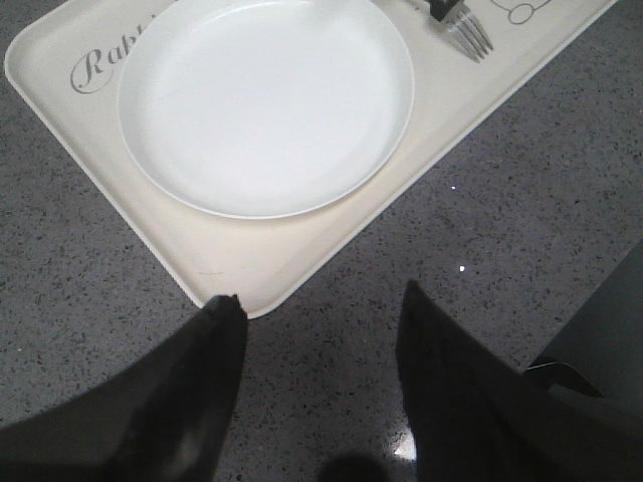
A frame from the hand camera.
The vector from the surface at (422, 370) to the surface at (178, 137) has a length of 25.5 cm.
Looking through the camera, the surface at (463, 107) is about 31.7 cm away.
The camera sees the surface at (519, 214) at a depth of 28.9 cm.
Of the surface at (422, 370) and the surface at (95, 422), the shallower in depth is the surface at (95, 422).
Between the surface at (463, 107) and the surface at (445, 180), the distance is 5.3 cm.
